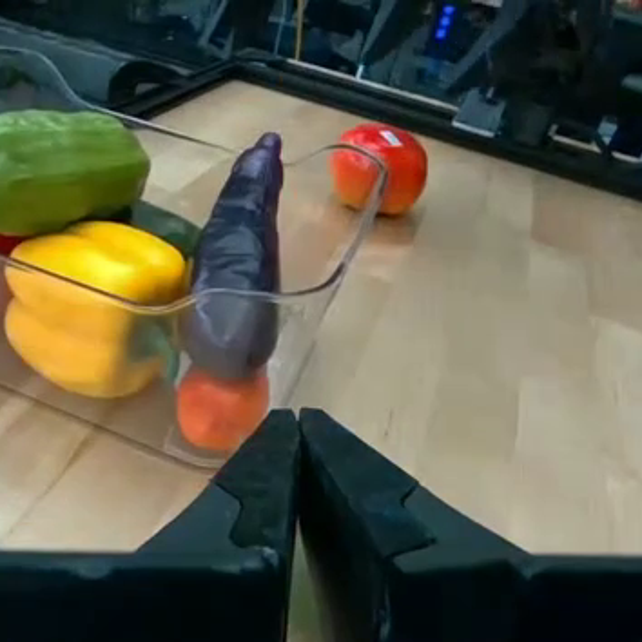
(1) Is the purple eggplant's width under 0.02 m?
A. Yes
B. No
Solution: B. No
(2) How far does the purple eggplant at <229, 329> sit from the yellow pepper at <71, 327>?
A. 0.03 m
B. 0.10 m
C. 0.04 m
D. 0.07 m
Solution: D. 0.07 m
(3) What's the camera depth reading for the green gourd at <35, 171>?
A. 0.24 m
B. 0.14 m
Solution: A. 0.24 m
